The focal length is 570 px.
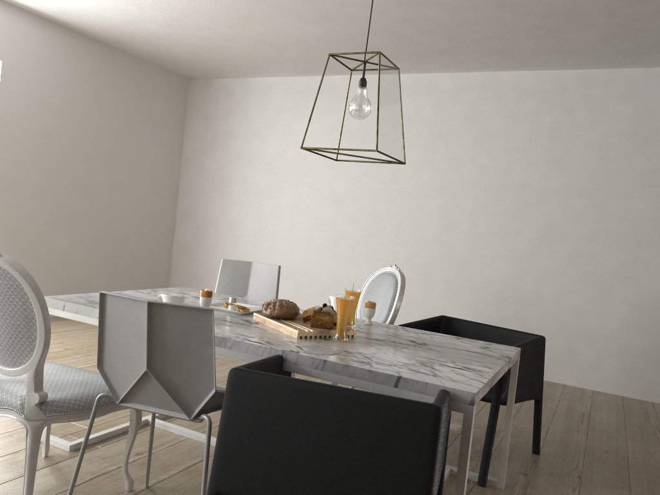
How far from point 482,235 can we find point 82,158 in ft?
11.2

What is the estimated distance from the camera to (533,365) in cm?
260

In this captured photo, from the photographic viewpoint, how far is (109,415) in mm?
2691

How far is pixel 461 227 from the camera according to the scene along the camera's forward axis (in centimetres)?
468

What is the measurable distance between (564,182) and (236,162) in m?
3.05

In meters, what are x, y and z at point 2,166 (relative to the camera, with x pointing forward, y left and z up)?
(4.27, 2.45, 0.60)

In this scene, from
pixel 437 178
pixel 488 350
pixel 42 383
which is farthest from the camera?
pixel 437 178

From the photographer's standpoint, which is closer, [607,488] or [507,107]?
[607,488]

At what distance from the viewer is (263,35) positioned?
430 centimetres

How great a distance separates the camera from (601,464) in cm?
273

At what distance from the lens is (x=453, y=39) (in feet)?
13.0

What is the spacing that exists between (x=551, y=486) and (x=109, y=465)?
1.80 m

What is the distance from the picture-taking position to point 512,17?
3.47 m

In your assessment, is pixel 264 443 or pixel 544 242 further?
pixel 544 242

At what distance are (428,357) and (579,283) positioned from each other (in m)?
2.78

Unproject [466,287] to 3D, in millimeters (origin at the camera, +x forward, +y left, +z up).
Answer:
(4659, -1111, -328)

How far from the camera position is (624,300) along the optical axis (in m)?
4.15

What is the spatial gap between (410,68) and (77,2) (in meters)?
2.56

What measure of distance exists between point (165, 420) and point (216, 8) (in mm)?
2677

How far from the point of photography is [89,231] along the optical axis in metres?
5.04

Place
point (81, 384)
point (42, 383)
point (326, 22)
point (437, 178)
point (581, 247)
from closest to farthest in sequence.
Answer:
point (42, 383), point (81, 384), point (326, 22), point (581, 247), point (437, 178)

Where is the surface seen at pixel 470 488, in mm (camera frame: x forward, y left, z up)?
(2308, -566, -974)

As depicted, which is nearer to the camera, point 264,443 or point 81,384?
point 264,443
